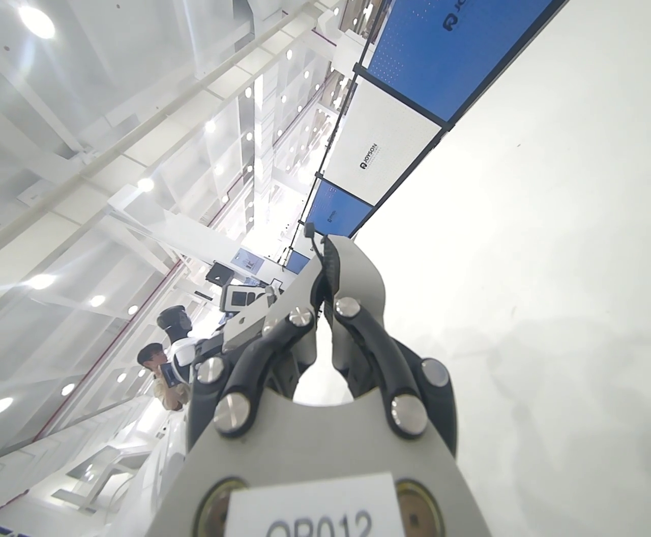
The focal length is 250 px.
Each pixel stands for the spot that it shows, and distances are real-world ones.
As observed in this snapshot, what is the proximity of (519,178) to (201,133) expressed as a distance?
272.91 inches

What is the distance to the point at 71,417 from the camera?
17.109 feet

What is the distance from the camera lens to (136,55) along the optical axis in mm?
4085

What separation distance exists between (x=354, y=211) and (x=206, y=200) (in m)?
5.115

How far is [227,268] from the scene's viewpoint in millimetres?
5284

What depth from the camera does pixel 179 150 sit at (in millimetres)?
5263

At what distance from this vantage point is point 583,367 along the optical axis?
0.337 feet

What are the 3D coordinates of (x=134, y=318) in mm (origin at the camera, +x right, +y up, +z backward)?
(-5081, -1608, -5883)

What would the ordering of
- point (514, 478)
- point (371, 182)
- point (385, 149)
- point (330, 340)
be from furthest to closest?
point (371, 182), point (385, 149), point (330, 340), point (514, 478)

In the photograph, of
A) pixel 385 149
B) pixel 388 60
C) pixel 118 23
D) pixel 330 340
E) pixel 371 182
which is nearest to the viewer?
pixel 330 340

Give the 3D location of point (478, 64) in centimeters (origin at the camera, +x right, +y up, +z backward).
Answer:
(109.6, 141.3, -169.5)

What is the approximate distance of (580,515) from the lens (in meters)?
0.081

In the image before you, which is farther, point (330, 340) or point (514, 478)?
point (330, 340)

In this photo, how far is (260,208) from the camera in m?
7.086

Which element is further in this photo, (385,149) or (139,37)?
(139,37)

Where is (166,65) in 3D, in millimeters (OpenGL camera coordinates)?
(-3335, 3879, -4608)

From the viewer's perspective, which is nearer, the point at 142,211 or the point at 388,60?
the point at 388,60

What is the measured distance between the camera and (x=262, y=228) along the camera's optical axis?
701.8 centimetres

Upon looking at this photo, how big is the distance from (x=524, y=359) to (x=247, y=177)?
7850mm

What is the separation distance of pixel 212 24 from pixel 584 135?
736.5 cm

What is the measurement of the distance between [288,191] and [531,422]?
299.87 inches

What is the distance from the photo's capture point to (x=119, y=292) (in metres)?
5.659

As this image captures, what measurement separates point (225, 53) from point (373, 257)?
24.902ft
